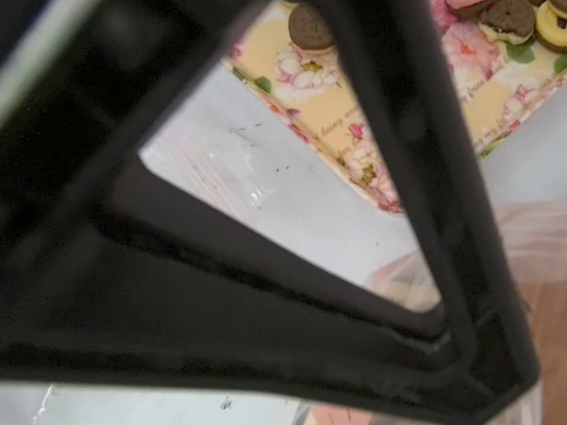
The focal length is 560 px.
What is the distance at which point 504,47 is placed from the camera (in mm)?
285

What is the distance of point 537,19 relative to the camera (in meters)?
0.28

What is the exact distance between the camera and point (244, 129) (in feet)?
0.97

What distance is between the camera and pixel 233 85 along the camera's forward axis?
0.31 m

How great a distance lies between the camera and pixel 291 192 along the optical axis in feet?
0.90

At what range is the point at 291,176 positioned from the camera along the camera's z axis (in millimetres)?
278
